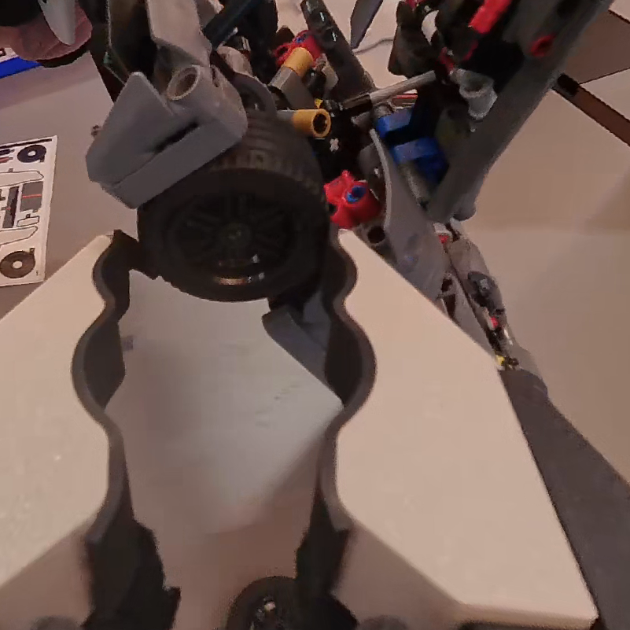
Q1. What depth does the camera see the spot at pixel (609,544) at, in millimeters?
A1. 75 millimeters

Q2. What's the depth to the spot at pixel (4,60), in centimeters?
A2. 52.5 centimeters

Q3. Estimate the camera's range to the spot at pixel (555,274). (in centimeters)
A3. 39.9 centimeters

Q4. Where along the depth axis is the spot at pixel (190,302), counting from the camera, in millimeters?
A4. 382 millimeters

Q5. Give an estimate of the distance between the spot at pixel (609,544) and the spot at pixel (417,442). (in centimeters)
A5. 2.3 centimeters

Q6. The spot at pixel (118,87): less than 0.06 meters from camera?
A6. no

